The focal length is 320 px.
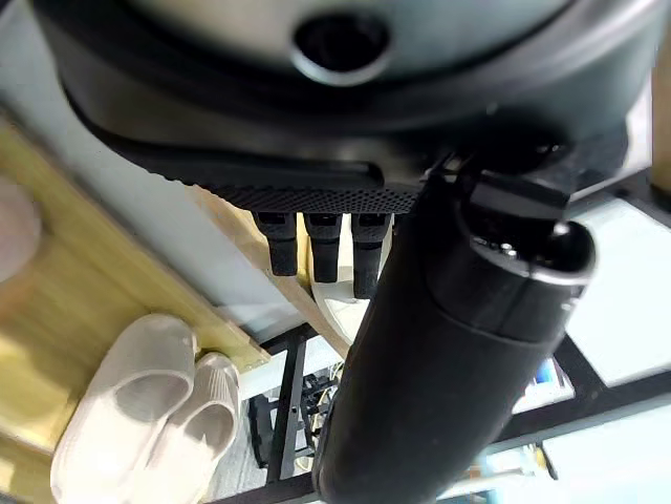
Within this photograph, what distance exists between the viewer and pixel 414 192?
69 millimetres

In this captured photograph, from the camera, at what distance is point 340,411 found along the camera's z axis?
0.084m

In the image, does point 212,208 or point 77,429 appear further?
point 77,429

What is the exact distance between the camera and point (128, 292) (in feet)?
1.437

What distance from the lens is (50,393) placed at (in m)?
0.332

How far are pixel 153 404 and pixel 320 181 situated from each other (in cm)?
44.1

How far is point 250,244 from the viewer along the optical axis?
0.187 metres

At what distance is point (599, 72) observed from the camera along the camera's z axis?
4.1 cm

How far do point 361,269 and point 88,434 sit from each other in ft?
1.194

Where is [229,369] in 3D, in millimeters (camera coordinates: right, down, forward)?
(-193, 166, 502)

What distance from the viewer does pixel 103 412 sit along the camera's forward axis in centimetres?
34.4

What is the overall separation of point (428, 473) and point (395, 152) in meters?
0.073

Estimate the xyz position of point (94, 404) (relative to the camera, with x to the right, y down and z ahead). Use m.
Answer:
(-0.277, 0.152, 0.342)

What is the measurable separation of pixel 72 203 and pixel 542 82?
484 mm

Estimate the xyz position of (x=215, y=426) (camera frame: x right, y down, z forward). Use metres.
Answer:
(-0.185, 0.222, 0.434)

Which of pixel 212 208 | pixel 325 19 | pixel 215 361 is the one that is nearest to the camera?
pixel 325 19

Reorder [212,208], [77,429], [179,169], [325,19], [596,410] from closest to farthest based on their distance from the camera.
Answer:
[325,19] < [179,169] < [212,208] < [596,410] < [77,429]

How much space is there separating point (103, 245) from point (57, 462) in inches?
9.43

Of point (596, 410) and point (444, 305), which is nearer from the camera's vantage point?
point (444, 305)

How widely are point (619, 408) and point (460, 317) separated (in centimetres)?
28.4

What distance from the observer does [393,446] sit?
75mm

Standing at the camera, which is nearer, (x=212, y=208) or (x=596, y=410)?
(x=212, y=208)

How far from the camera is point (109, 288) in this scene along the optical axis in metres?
0.426
